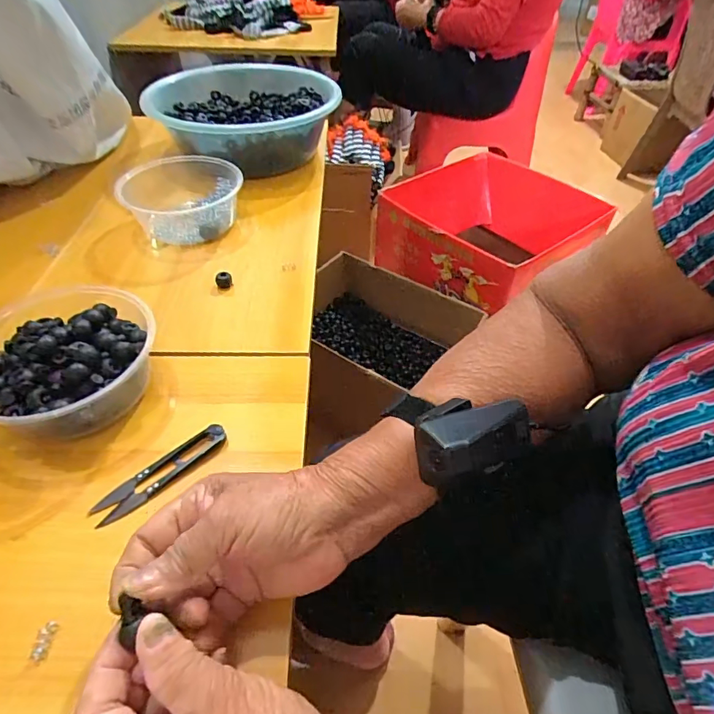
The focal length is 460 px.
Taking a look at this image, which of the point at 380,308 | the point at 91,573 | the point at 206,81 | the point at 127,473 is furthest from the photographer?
the point at 380,308

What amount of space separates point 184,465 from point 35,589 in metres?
0.111

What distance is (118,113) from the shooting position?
678 millimetres

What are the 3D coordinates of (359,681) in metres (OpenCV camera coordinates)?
(0.003, 0.454, 0.644)

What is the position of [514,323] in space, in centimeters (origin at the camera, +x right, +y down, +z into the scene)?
(10.3, -2.2, 30.2)

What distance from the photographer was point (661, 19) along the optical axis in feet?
6.357

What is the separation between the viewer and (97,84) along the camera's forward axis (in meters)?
0.600

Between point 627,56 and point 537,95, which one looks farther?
point 627,56

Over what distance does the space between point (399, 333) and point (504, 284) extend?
270mm

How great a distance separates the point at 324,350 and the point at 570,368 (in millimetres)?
518

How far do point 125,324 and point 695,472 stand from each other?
0.406 m

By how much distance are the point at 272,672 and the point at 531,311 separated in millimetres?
268

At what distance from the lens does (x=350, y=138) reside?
3.936 ft

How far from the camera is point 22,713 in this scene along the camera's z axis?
244 mm

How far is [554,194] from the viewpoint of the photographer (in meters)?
1.053

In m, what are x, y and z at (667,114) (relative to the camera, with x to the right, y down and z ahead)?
(1.112, -0.870, 1.650)

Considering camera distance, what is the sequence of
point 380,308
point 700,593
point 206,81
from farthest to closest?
point 380,308
point 206,81
point 700,593

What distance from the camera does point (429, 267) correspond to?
2.991 feet

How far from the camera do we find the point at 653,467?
22.0 centimetres

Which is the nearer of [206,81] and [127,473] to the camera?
[127,473]

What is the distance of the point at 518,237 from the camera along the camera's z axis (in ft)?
3.772

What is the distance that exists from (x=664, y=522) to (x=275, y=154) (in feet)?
1.992

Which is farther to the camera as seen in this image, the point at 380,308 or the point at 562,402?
the point at 380,308
